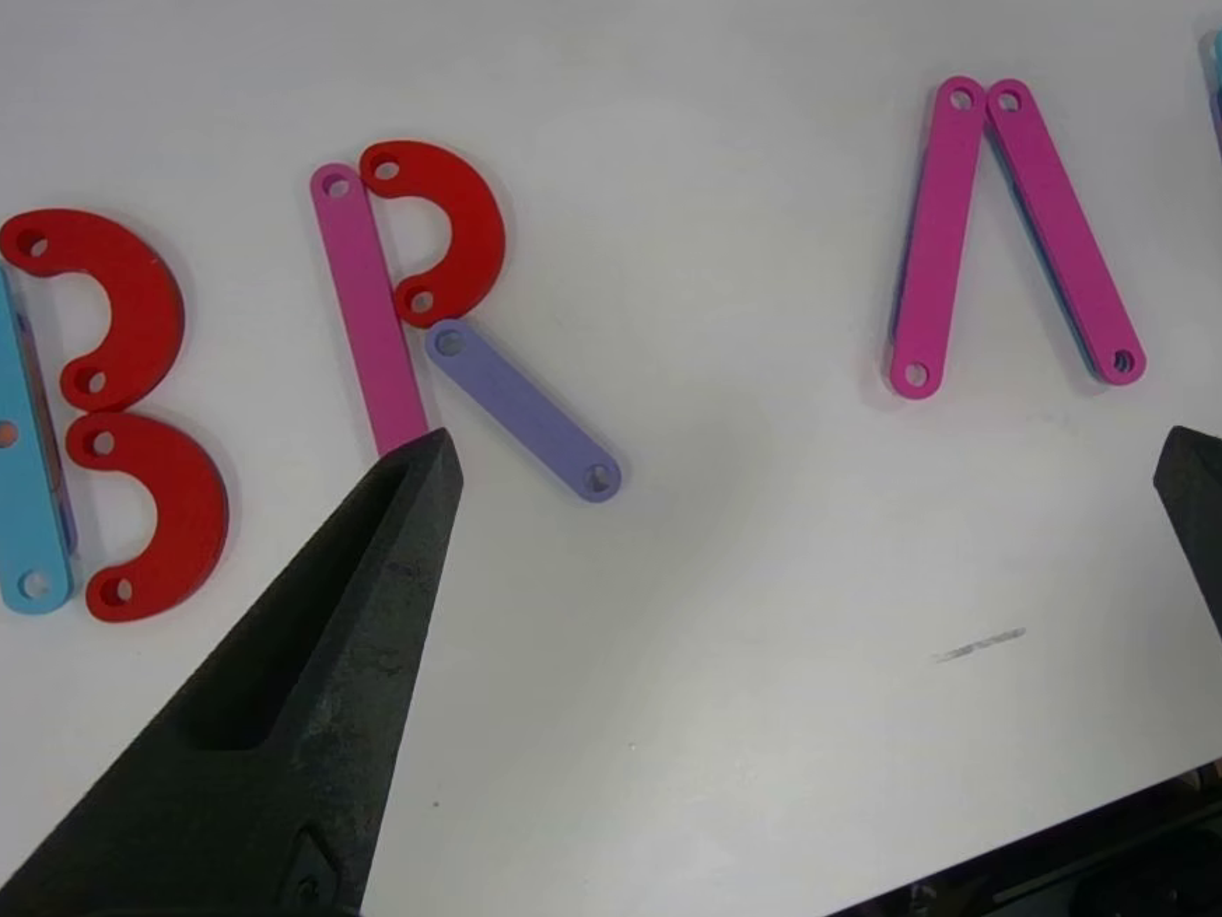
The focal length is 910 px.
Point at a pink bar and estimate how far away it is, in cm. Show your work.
Position in the image: (1040, 177)
Edges: (999, 81), (1126, 382)
Size in the image = √((1126 − 999)² + (382 − 81)²) = 327 px
Real size ≈ 13.2 cm
Distance from the camera = focal length × real size / size in the image = 910 × 13.2 / 327 = 36.7 cm
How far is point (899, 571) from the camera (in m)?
0.344
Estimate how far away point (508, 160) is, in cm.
33.9
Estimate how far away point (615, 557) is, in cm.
32.9
